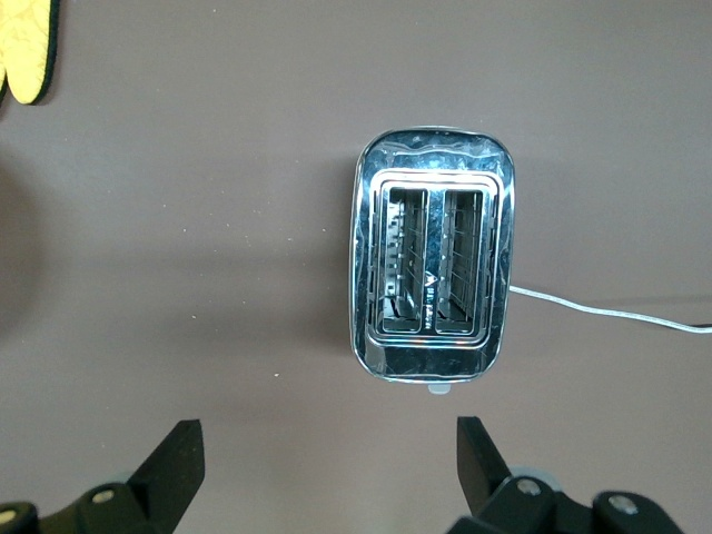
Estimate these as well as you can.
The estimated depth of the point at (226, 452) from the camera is 0.631 m.
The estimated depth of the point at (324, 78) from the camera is 0.556 m.
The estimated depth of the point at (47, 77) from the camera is 0.545 m.
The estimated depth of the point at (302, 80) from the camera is 0.556 m.
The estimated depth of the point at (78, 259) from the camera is 0.589 m.
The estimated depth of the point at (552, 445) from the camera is 0.628 m.
